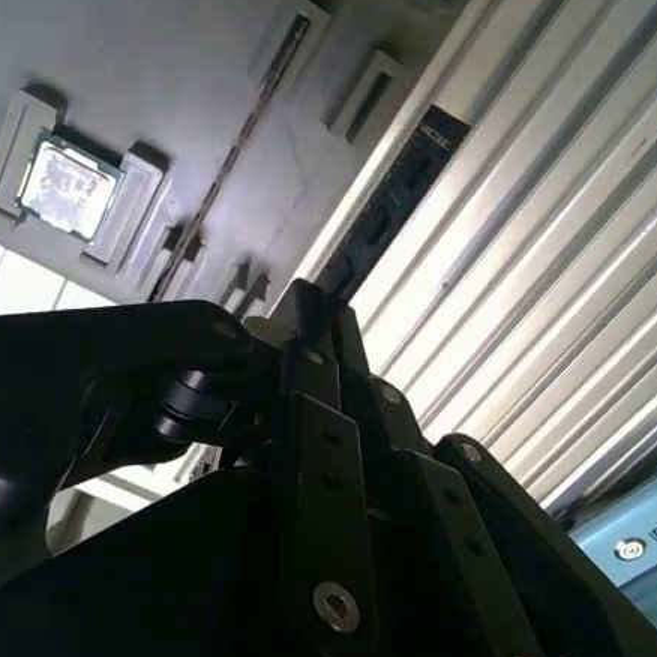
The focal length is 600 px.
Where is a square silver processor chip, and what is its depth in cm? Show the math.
Location: (71, 186)
Endpoints: (27, 168), (107, 208)
Apparent size = sqrt((107 - 27)^2 + (208 - 168)^2) = 89 px
Actual size ≈ 3.6 cm
Depth = focal length * actual size / apparent size = 600 * 3.6 / 89 = 24.3 cm
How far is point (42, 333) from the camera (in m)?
0.088
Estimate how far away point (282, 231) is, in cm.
26.8
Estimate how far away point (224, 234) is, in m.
0.268
